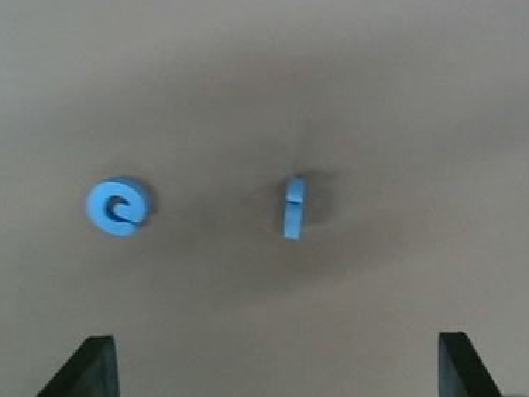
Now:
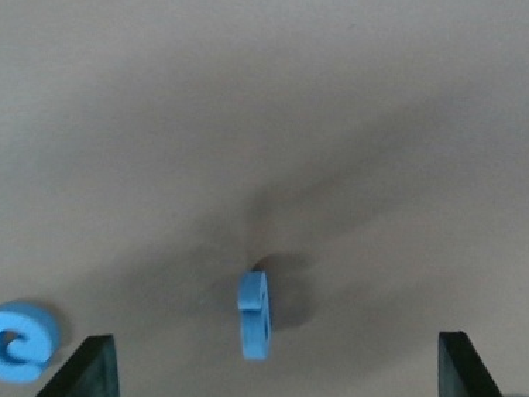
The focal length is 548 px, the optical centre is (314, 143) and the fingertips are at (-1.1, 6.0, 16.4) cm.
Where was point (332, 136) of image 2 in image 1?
[365, 92]
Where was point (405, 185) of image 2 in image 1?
[413, 134]
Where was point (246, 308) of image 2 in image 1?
[290, 200]
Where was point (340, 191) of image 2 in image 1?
[367, 132]
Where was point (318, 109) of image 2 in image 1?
[358, 72]
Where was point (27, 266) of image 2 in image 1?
[135, 152]
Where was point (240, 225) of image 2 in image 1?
[290, 145]
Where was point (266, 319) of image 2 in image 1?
[302, 213]
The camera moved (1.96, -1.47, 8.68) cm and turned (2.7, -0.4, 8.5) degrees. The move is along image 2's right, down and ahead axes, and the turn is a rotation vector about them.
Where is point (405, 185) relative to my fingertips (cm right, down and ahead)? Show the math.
In image 1: (413, 134)
Lens distortion: small
With the camera's turn undone = (413, 134) rotated by (-2.7, 0.4, -8.5) degrees = (416, 145)
Shift in y = 145 - 185 = -40 px
Pixels from centre = 145 - 143 = 2 px
Depth = (focal length * move down - pixels from centre * move ahead) / shift = (548 * (-1.47) - 2 * 8.68) / (-40) = (-805.56 - 17.36) / (-40) = -822.92 / (-40) = 20.6 cm
Right of the camera = (x - centre x) * depth / focal length = (405 - 314) * 20.6 / 548 = 3.4 cm
Down from the camera = (y - centre y) * depth / focal length = (185 - 143) * 20.6 / 548 = 1.6 cm
From the fingertips = (right, down, depth) - fingertips = (3.4, 1.6, 20.6) - (-1.1, 6.0, 16.4) = (4.5, -4.4, 4.2) cm
Between the fingers? no
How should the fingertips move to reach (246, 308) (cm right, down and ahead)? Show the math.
In image 1: (290, 200)
Lens distortion: small
With the camera's turn undone = (290, 200) rotated by (-2.7, 0.4, -8.5) degrees = (304, 229)
Shift in y = 229 - 308 = -79 px
Pixels from centre = 229 - 143 = 86 px
Depth = (focal length * move down - pixels from centre * move ahead) / shift = (548 * (-1.47) - 86 * 8.68) / (-79) = (-805.56 - 746.48) / (-79) = -1552.04 / (-79) = 19.6 cm
Right of the camera = (x - centre x) * depth / focal length = (246 - 314) * 19.6 / 548 = -2.4 cm
Down from the camera = (y - centre y) * depth / focal length = (308 - 143) * 19.6 / 548 = 5.9 cm
From the fingertips = (right, down, depth) - fingertips = (-2.4, 5.9, 19.6) - (-1.1, 6.0, 16.4) = (-1.3, -0.1, 3.2) cm
Between the fingers? no
